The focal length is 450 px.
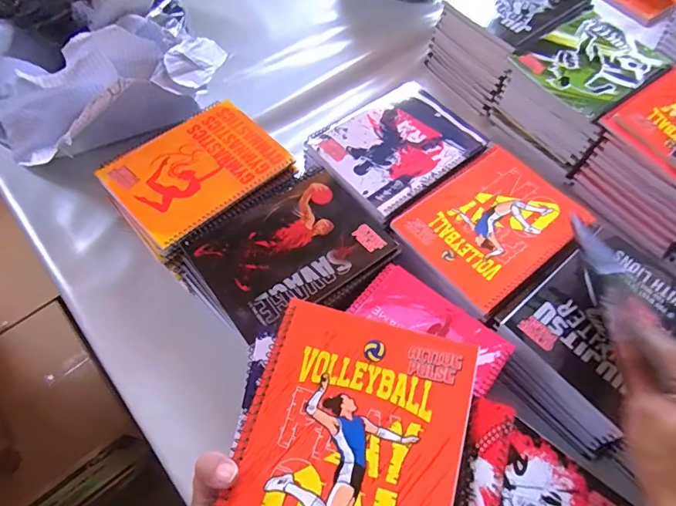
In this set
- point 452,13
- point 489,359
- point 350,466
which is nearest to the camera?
point 350,466

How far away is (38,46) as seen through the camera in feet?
2.20

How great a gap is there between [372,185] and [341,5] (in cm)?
49.7

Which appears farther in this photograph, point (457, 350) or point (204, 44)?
point (204, 44)

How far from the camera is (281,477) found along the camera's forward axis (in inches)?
12.05

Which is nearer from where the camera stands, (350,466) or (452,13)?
(350,466)

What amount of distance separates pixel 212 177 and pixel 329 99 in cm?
29.0

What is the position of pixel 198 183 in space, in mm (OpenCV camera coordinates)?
(-169, -85, 548)

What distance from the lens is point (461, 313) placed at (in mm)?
476

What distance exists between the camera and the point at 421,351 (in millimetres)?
335

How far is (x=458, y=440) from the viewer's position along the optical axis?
301 mm

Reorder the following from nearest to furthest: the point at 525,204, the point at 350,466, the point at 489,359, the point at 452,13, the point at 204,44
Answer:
the point at 350,466, the point at 489,359, the point at 525,204, the point at 204,44, the point at 452,13

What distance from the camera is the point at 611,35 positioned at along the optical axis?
2.198ft

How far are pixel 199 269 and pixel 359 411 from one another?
0.853 ft

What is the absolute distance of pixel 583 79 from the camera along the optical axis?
24.54 inches

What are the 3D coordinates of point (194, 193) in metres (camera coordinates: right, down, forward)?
(-0.171, -0.071, 0.540)

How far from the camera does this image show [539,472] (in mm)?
401

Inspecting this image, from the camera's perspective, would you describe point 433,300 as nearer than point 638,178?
Yes

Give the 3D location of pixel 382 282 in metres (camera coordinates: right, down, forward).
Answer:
(0.049, 0.033, 0.496)

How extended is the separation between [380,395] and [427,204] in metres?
0.28

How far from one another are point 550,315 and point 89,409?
33.43 inches

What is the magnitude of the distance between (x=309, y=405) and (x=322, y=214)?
25.9 cm

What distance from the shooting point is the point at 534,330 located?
0.47m
